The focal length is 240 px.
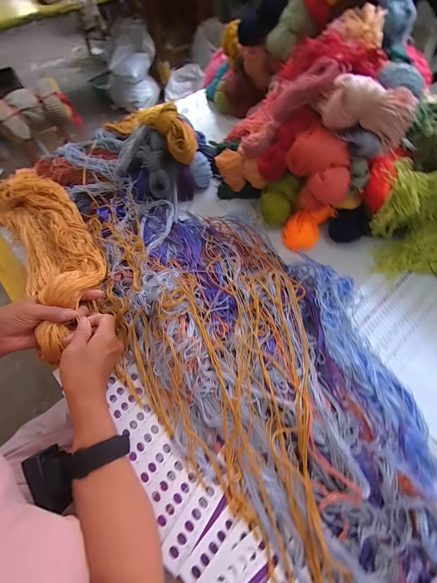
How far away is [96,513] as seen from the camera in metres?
0.252

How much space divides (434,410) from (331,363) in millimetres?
145

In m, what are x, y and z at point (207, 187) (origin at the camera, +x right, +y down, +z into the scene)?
(-0.025, -0.246, 0.565)

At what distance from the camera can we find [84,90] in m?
1.935

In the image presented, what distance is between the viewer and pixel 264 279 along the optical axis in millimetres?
418

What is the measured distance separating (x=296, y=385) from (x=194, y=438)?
15.6 centimetres

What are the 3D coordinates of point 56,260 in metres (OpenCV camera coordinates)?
(-0.316, -0.061, 0.466)

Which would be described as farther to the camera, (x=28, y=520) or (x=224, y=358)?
(x=224, y=358)

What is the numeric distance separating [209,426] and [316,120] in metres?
0.503

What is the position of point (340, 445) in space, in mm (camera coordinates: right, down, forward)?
(152, 191, 297)

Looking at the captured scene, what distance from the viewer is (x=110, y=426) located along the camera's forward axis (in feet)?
0.961

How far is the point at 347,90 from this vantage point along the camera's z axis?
0.337 metres

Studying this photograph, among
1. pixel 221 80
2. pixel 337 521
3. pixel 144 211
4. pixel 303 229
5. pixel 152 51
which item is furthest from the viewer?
pixel 152 51

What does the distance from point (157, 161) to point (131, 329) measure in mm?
347

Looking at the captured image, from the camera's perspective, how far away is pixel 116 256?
1.471ft

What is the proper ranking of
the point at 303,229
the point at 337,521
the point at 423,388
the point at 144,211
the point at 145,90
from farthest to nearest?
the point at 145,90, the point at 144,211, the point at 303,229, the point at 423,388, the point at 337,521

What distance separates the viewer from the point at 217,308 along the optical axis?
0.382 m

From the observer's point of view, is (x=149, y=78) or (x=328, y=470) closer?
(x=328, y=470)

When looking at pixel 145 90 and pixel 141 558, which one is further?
pixel 145 90

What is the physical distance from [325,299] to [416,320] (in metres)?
0.162

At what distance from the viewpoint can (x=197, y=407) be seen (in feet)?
1.107

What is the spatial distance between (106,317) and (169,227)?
235mm

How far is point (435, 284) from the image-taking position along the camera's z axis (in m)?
0.425
